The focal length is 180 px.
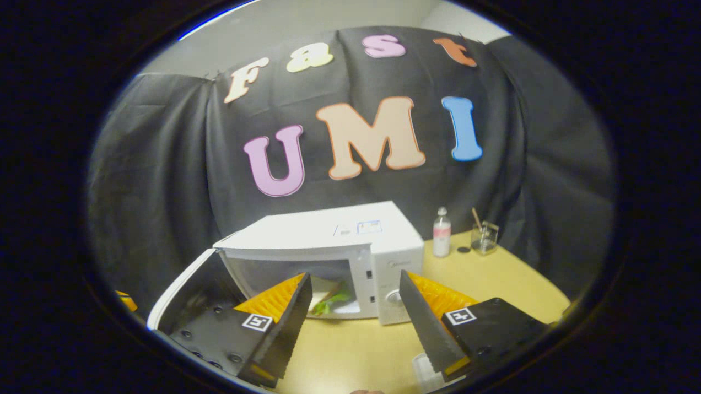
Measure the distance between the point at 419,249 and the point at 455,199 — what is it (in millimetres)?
509

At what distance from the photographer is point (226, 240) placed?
326 mm

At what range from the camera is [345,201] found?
661 mm

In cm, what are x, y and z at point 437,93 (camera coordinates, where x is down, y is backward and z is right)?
(-47.5, -52.6, 34.6)

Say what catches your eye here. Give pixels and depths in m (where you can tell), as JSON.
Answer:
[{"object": "white microwave oven", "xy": [328, 247], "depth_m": 0.269}, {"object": "lettuce sandwich", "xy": [331, 299], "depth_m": 0.362}, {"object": "wooden tabletop", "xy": [494, 280]}]

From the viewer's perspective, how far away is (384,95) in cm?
55.7

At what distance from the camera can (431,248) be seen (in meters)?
0.617

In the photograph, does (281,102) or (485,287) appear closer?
(485,287)

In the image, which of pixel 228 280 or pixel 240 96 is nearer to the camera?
pixel 228 280

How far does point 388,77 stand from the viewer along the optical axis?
0.538 metres

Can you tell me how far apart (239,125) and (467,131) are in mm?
989

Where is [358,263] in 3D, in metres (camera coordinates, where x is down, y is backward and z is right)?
(0.127, -0.276, 0.013)

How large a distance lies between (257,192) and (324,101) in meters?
0.511

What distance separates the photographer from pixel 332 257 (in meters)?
0.276

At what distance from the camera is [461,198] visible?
62.1cm

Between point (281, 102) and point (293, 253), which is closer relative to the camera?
point (293, 253)

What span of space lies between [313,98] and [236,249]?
2.123 feet

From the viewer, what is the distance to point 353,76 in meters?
0.553
